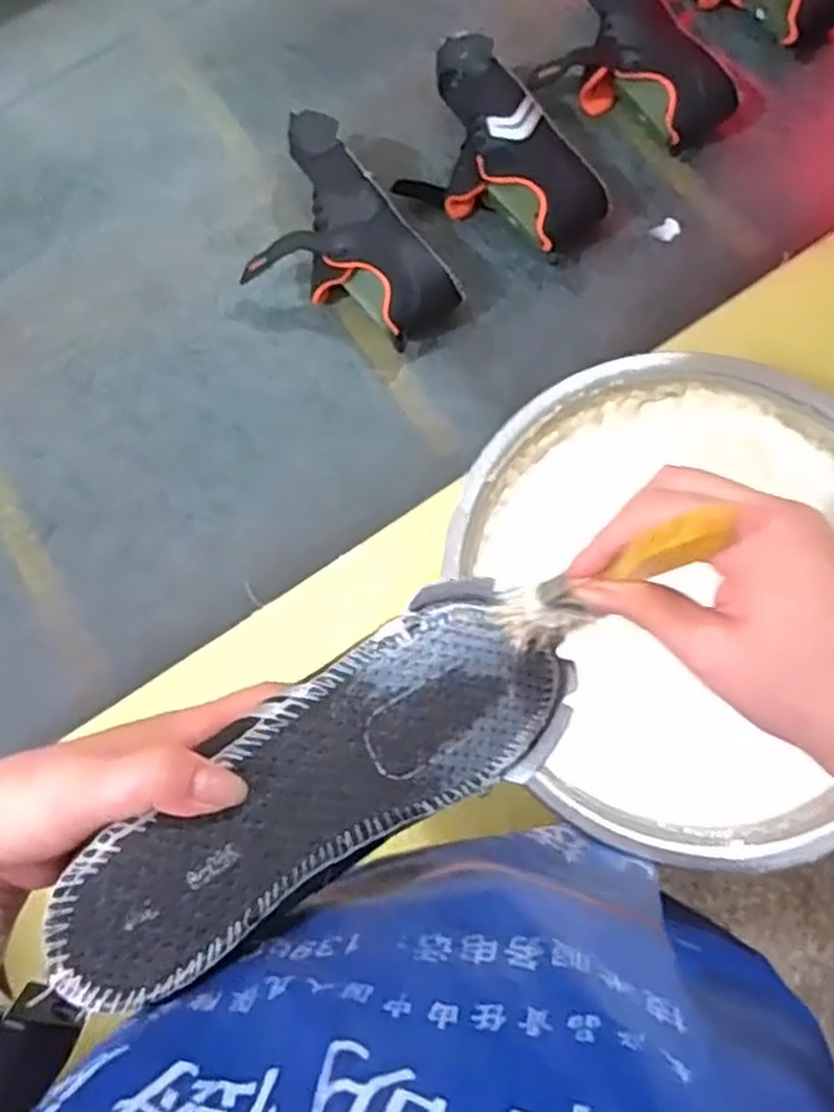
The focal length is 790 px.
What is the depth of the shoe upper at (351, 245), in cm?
72.7
